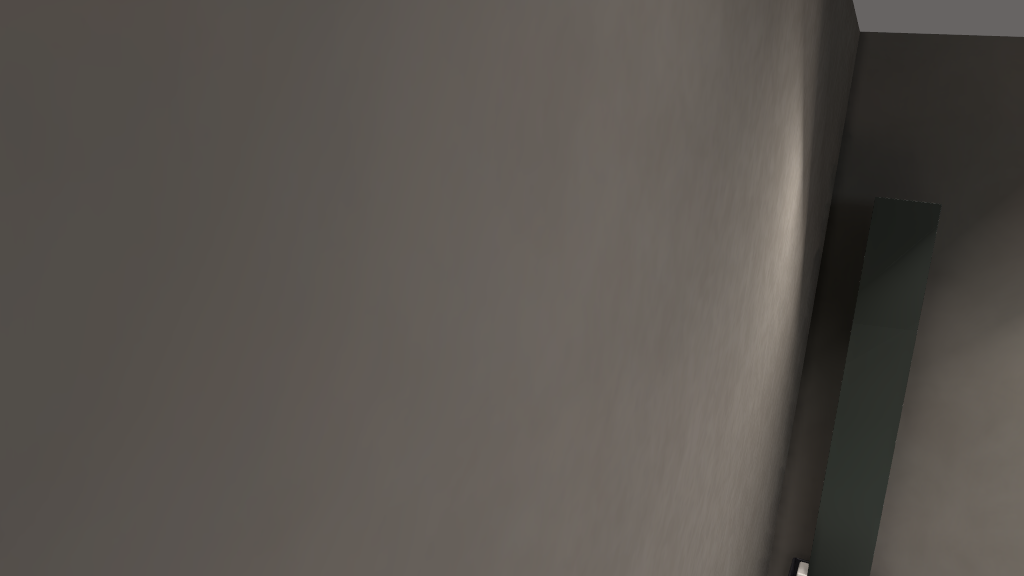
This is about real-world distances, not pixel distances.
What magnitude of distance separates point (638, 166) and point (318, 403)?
0.51 m

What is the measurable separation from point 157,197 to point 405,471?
0.25 m

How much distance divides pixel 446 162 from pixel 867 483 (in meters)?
3.22

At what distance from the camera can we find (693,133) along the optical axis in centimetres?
99.7

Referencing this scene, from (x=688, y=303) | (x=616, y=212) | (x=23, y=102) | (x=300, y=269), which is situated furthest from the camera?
(x=688, y=303)

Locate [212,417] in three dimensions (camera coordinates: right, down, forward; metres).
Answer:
(-0.123, 0.053, 0.330)

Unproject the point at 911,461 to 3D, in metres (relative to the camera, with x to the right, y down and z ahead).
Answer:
(1.674, 0.727, 3.372)

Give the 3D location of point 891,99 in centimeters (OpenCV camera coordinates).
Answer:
(153.4, -76.2, 325.3)

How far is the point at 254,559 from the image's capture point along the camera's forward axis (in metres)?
0.37

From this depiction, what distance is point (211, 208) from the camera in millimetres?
311

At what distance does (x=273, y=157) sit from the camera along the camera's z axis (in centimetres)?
33.7

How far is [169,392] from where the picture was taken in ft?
1.01

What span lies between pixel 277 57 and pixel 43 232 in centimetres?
12.1

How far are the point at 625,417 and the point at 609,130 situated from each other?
0.36m

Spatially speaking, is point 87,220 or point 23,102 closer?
point 23,102

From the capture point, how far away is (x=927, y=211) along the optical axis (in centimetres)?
301.2

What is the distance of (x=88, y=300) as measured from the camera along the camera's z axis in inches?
10.60

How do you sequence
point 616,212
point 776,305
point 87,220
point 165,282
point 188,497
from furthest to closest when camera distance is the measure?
point 776,305, point 616,212, point 188,497, point 165,282, point 87,220

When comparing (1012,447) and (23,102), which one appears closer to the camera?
(23,102)

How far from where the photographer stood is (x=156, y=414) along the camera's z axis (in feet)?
1.00

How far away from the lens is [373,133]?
398 millimetres

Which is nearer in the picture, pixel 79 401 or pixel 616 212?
pixel 79 401

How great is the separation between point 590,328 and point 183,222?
0.50 m
